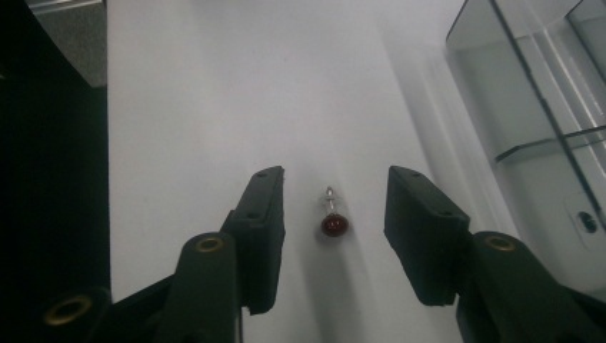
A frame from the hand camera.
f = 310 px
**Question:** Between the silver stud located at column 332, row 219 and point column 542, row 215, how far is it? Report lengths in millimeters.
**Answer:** 75

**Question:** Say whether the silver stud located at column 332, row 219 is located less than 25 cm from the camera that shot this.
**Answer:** Yes.

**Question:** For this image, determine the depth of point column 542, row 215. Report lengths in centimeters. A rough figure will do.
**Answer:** 11

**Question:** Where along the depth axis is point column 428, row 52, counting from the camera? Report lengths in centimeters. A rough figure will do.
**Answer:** 16

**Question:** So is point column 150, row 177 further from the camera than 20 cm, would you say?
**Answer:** No.

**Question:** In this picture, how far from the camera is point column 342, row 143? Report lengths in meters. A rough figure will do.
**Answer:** 0.14

